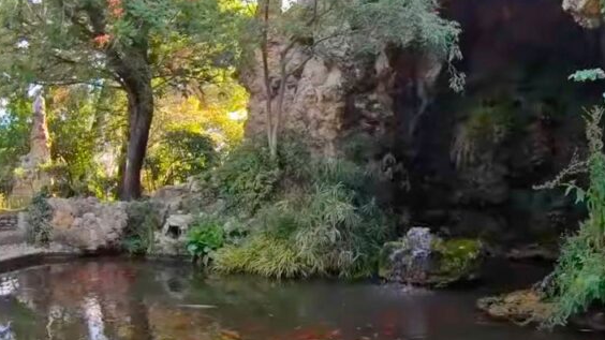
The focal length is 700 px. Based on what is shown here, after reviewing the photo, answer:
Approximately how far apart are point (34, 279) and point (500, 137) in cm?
907

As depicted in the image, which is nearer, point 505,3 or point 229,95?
point 505,3

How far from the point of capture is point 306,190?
41.9 ft

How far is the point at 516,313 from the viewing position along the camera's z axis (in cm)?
872

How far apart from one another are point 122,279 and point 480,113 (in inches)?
301

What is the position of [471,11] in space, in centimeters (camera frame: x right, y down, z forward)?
(334, -314, 1363)

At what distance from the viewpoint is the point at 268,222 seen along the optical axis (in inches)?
481

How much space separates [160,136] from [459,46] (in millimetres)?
8260

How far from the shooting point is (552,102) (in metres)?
13.6

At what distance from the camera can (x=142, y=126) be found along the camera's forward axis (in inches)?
609

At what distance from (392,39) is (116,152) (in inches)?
384

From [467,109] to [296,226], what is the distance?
15.4 ft

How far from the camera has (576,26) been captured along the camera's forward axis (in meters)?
13.0

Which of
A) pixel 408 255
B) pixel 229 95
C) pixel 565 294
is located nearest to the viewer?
pixel 565 294

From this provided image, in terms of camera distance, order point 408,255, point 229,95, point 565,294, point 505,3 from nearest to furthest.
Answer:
point 565,294, point 408,255, point 505,3, point 229,95

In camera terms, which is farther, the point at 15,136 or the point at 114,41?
the point at 15,136

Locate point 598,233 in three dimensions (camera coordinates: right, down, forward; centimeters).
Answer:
(345, 74, 810)

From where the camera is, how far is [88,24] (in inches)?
548

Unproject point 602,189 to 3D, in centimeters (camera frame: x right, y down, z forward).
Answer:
(348, 22, 803)

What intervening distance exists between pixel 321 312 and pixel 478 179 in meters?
6.22

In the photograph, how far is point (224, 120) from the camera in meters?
20.9

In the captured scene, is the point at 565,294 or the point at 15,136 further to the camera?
the point at 15,136

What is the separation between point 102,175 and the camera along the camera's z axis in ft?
60.1
